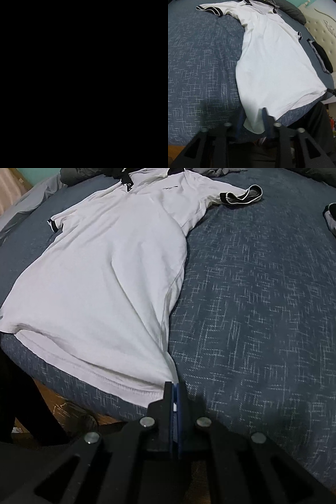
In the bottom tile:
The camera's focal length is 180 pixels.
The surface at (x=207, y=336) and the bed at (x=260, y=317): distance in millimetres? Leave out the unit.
63
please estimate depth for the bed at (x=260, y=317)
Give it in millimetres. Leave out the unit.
168
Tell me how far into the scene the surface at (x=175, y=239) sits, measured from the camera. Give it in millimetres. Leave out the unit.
240
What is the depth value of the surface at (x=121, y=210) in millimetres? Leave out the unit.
342
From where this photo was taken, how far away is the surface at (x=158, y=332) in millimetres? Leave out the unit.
176
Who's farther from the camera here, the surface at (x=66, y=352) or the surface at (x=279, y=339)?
surface at (x=66, y=352)
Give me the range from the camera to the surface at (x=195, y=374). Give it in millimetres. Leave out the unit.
157
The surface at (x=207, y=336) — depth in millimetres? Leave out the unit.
171
